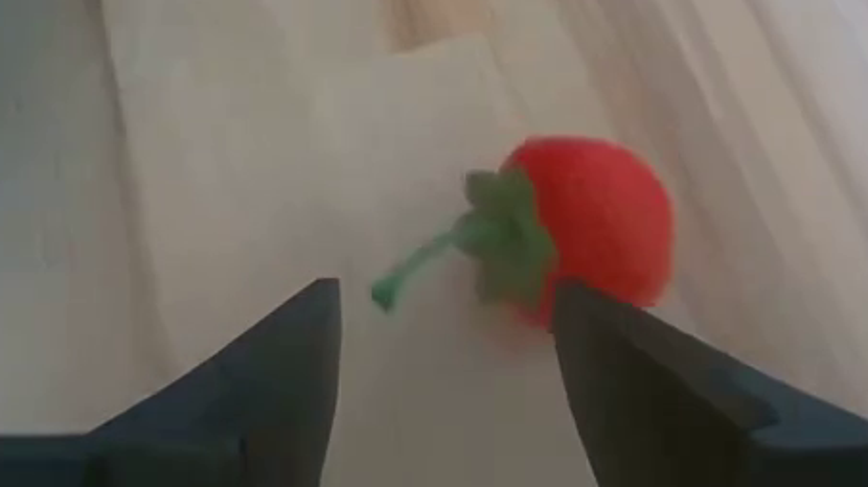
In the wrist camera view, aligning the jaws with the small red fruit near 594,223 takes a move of 2.6 cm right and 1.0 cm up.
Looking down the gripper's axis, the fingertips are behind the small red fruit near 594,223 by 1.0 cm.
